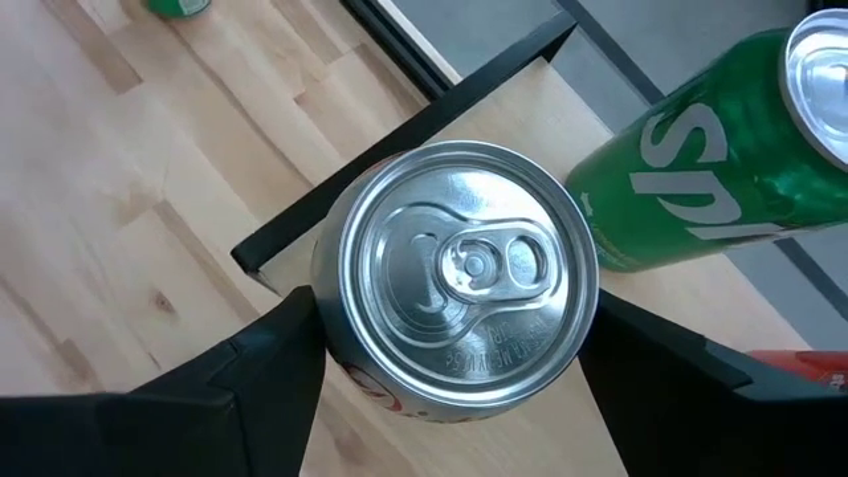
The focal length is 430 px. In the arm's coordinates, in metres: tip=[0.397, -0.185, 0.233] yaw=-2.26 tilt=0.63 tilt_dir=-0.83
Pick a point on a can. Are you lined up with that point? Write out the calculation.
Can: at (456, 270)
Where the gripper would land, going straight down: (464, 307)
Offset right in the image ≈ -0.007 m
Offset up in the image ≈ 0.004 m
Image right, in the arm's axes = (cos(yaw), sin(yaw)) = (cos(-2.26), sin(-2.26)) = (-0.636, -0.772)
Image up, in the arm's axes = (-sin(yaw), cos(yaw)) = (0.772, -0.636)
Move = offset right × image right + offset up × image up = -0.007 × (-0.636, -0.772) + 0.004 × (0.772, -0.636) = (0.008, 0.003) m
New position = tip + move = (0.397, -0.185) + (0.008, 0.003) = (0.405, -0.182) m
Length of the move = √(0.008² + 0.003²) = 0.009 m
Lined up (within 0.02 m)? 0.009 < 0.02, so yes
